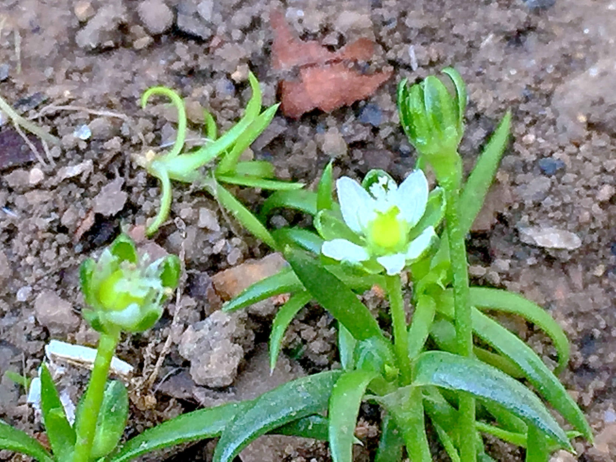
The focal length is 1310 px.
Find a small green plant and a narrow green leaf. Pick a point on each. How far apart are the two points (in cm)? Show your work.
Small green plant: pixel (217, 154), depth ≈ 9.5 cm
Narrow green leaf: pixel (487, 388), depth ≈ 7.4 cm
Difference across the image ≈ 2.2 cm
Depth difference = 9.5 - 7.4 = 2.1 cm
Distance = sqrt(difference across the image^2 + depth difference^2) = sqrt(2.2^2 + 2.1^2) = 3.0 cm
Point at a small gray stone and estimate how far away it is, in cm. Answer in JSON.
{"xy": [216, 348], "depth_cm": 9.0}
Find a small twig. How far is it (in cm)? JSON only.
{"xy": [175, 315], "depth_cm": 9.2}
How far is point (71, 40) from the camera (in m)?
0.102
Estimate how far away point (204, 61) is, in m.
0.103
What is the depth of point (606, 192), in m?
0.098
